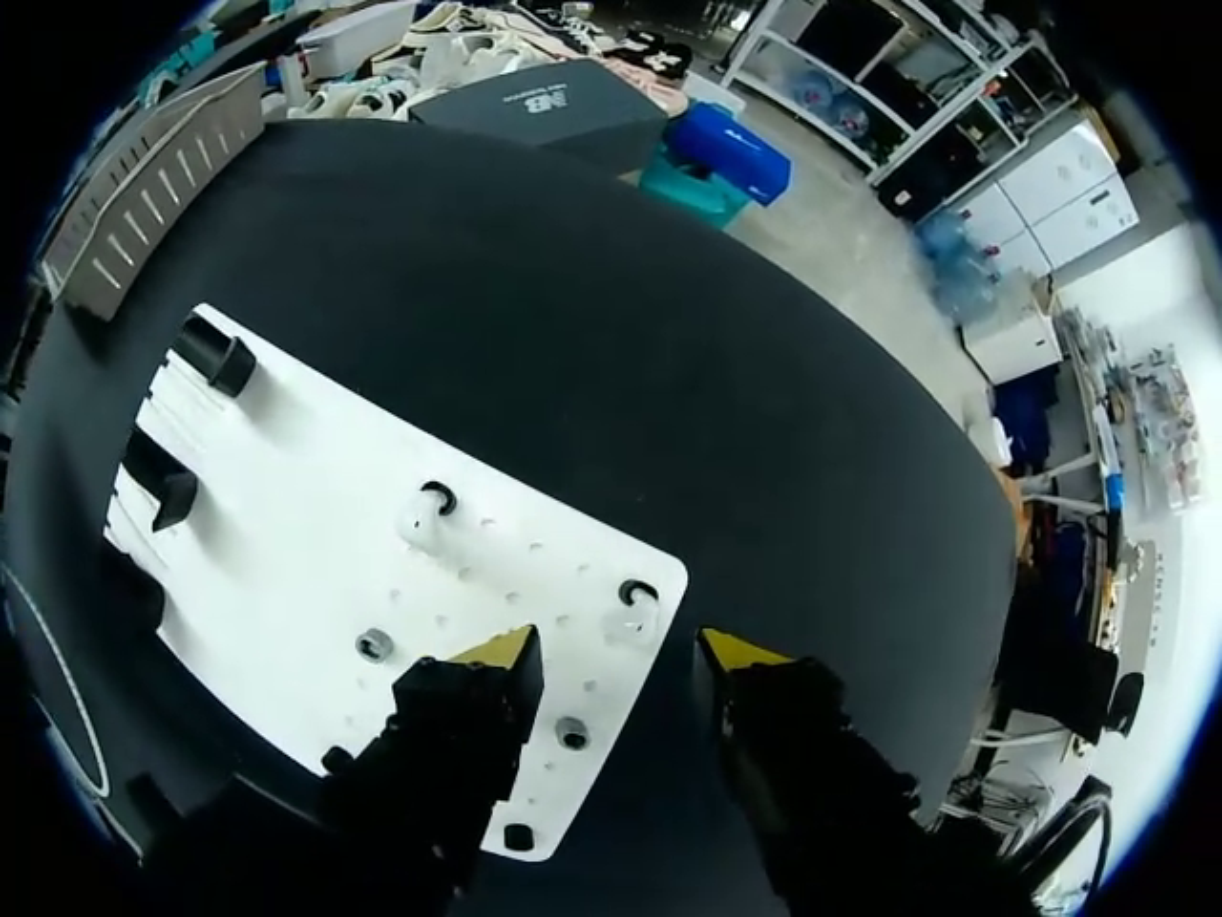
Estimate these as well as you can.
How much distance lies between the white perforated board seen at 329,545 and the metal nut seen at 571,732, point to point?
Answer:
4.5 inches
